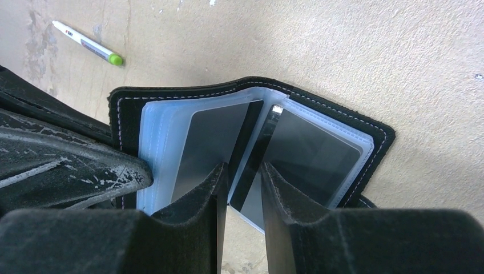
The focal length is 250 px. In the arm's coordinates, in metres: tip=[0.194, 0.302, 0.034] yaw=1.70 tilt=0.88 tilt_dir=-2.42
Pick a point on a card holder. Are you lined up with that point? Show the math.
Card holder: at (190, 128)
Going straight down, the gripper lands at: (254, 161)
Offset right in the image ≈ -0.005 m
Offset up in the image ≈ 0.028 m
Image right, in the arm's axes = (cos(yaw), sin(yaw)) = (cos(1.70), sin(1.70)) = (-0.129, 0.992)
Image up, in the arm's axes = (-sin(yaw), cos(yaw)) = (-0.992, -0.129)
Move = offset right * image right + offset up * image up = -0.005 * (-0.129, 0.992) + 0.028 * (-0.992, -0.129) = (-0.027, -0.009) m
New position = tip + move = (0.194, 0.302) + (-0.027, -0.009) = (0.167, 0.293) m
Length of the move = sqrt((-0.027)^2 + (-0.009)^2) = 0.028 m
Lined up (within 0.02 m)? 0.028 >= 0.02, so no
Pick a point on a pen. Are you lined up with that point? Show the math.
Pen: at (103, 52)
Going straight down, the gripper lands at: (254, 161)
Offset right in the image ≈ -0.169 m
Offset up in the image ≈ 0.080 m
Image right, in the arm's axes = (cos(yaw), sin(yaw)) = (cos(1.70), sin(1.70)) = (-0.129, 0.992)
Image up, in the arm's axes = (-sin(yaw), cos(yaw)) = (-0.992, -0.129)
Move = offset right * image right + offset up * image up = -0.169 * (-0.129, 0.992) + 0.080 * (-0.992, -0.129) = (-0.058, -0.178) m
New position = tip + move = (0.194, 0.302) + (-0.058, -0.178) = (0.136, 0.124) m
Length of the move = sqrt((-0.058)^2 + (-0.178)^2) = 0.187 m
Lined up (within 0.02 m)? 0.187 >= 0.02, so no
